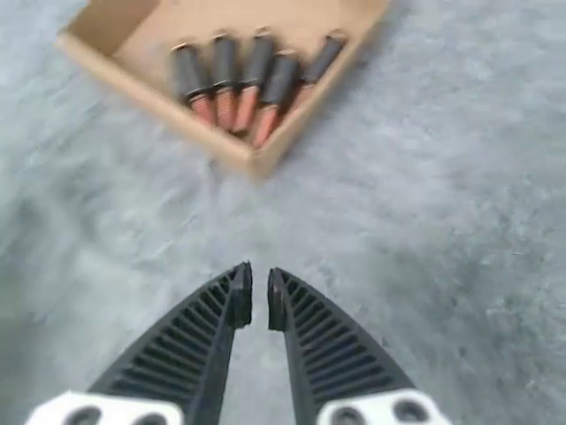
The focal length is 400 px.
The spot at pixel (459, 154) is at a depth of 25.5 cm.
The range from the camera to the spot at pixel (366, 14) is 29.2 cm.
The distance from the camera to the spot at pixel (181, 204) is 25.5 cm.
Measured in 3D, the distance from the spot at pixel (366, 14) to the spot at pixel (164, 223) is 20.7 cm.
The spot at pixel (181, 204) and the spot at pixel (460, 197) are 17.4 cm apart.
